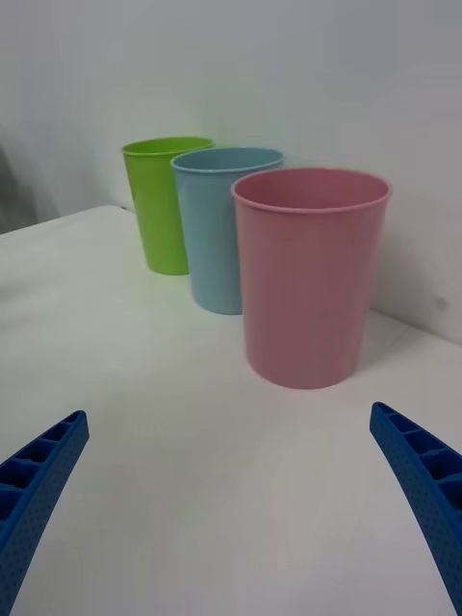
The breadth of the pink bin near (307,260) is about 14.0 cm.
The overall length of the pink bin near (307,260) works out to 26.6 cm.
The camera is separated from the pink bin near (307,260) by 36.0 cm.
